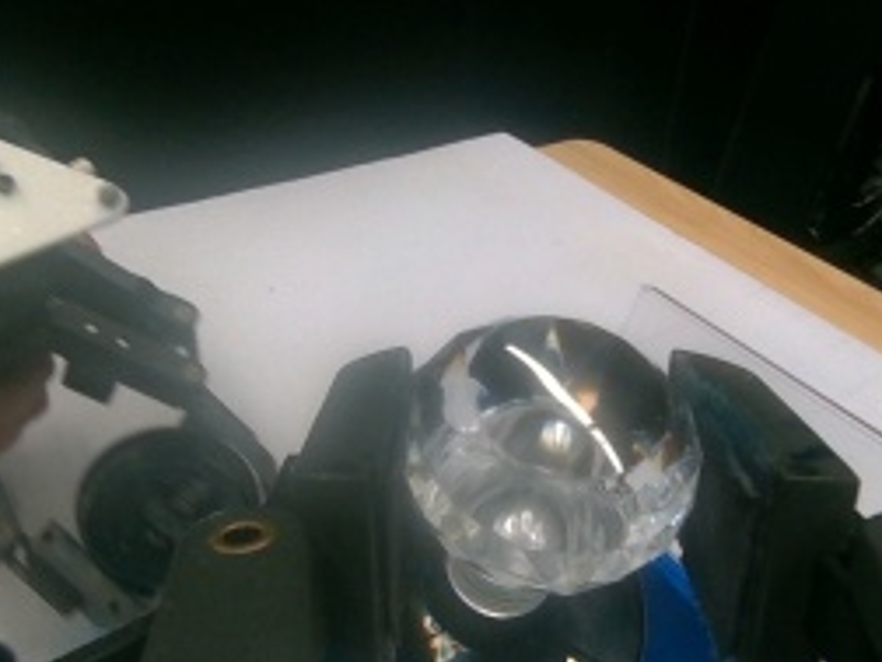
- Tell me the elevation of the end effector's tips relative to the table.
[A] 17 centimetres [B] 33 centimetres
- A
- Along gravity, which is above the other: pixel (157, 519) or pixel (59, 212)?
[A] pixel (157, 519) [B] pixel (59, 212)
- B
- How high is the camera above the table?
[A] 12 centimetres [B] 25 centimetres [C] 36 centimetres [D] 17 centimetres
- B
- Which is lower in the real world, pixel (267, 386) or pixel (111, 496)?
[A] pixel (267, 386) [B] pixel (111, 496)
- A
